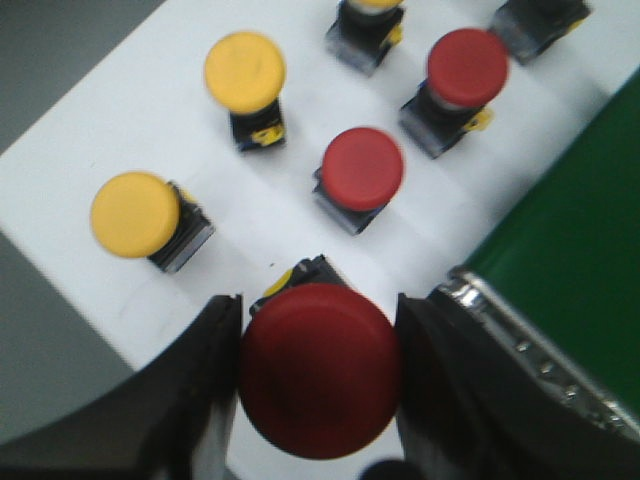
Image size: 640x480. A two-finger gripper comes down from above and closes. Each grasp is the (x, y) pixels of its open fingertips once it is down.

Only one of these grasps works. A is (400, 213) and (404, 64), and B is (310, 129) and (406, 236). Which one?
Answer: B

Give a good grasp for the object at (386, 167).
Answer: [[302, 161], [413, 202]]

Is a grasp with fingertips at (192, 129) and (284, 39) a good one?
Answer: Yes

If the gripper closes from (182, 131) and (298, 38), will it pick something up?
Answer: Yes

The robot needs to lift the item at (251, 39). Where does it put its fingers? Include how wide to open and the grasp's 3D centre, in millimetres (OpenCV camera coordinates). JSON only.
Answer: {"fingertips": [[196, 113], [308, 80]], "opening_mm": 61, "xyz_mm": [-35, -63, 256]}

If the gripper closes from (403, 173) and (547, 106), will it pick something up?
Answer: No

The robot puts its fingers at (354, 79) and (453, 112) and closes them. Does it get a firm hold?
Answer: No

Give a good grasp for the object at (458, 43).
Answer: [[400, 62], [500, 125]]

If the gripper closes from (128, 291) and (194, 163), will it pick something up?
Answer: Yes

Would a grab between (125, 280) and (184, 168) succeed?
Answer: Yes

